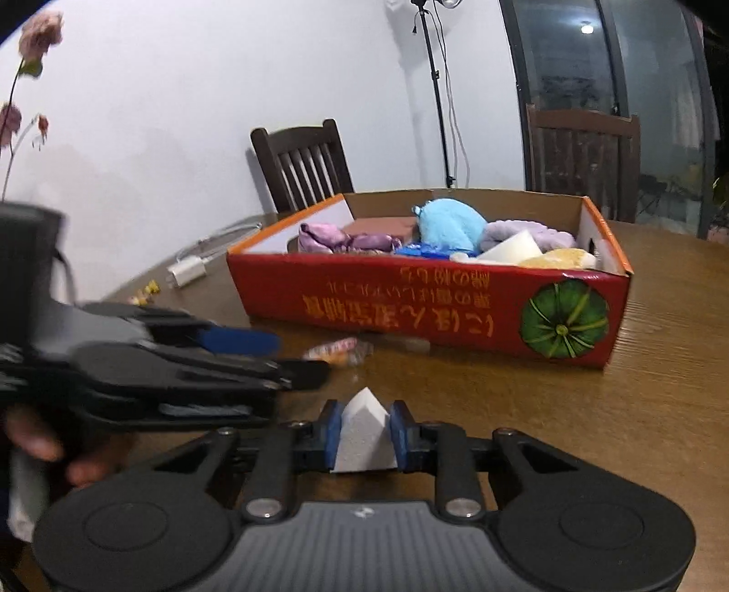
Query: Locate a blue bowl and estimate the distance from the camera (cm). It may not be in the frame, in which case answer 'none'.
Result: none
